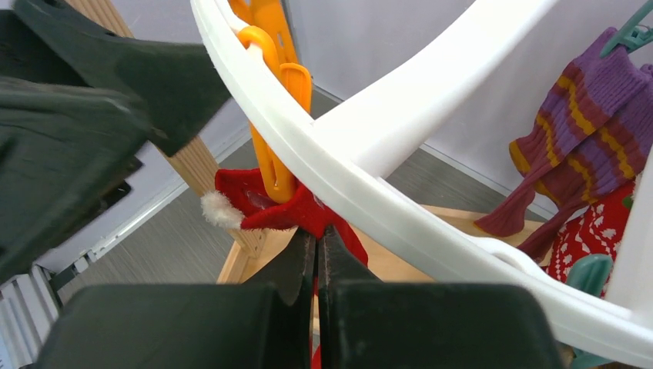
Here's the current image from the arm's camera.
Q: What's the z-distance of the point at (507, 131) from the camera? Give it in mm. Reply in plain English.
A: The point at (507, 131) is at a depth of 551mm.
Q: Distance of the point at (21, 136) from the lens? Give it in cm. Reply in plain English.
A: The point at (21, 136) lies at roughly 8.4cm from the camera.
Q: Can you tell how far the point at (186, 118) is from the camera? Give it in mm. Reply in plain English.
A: In camera coordinates, the point at (186, 118) has a depth of 167mm.
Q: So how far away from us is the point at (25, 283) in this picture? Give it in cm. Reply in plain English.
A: The point at (25, 283) lies at roughly 64.9cm from the camera.
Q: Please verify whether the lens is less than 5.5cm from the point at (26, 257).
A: no
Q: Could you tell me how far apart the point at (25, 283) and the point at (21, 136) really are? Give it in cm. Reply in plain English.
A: The distance from the point at (25, 283) to the point at (21, 136) is 78.7cm.
